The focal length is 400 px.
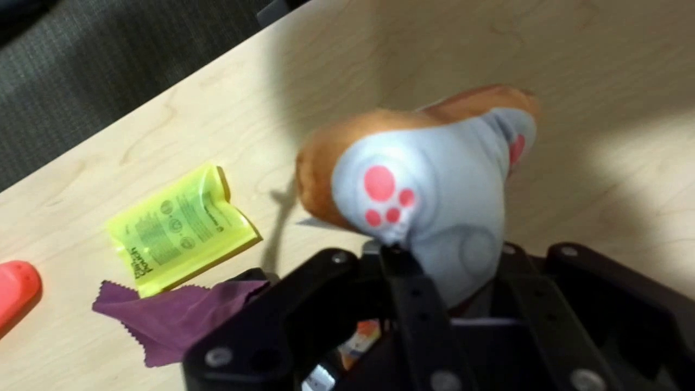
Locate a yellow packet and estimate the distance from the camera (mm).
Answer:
(185, 228), 264 mm

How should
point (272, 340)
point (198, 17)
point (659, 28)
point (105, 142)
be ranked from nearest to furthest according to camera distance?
point (272, 340) < point (659, 28) < point (105, 142) < point (198, 17)

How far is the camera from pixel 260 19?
96.2cm

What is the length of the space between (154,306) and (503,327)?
0.231 m

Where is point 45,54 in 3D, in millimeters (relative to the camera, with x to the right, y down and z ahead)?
(-863, -405, 1130)

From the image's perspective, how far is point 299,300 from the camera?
0.101 m

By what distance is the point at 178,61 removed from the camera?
1.087 meters

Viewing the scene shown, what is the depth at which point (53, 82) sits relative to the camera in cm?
113.8

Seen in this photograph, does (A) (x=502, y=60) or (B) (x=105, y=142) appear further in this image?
(B) (x=105, y=142)

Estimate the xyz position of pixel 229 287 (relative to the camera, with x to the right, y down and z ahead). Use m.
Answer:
(-0.069, 0.051, 0.227)

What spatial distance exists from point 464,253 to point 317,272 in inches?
1.67

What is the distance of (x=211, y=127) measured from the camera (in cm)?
27.6

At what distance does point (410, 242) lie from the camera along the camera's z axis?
4.58 inches

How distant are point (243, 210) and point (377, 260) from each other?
0.174 m

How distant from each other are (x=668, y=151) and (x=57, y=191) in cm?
41.3

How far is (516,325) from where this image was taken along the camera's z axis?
0.302ft

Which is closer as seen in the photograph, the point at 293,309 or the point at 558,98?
the point at 293,309

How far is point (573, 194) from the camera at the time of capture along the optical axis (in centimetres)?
25.1

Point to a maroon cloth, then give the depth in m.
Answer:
[174, 326], 0.235 m
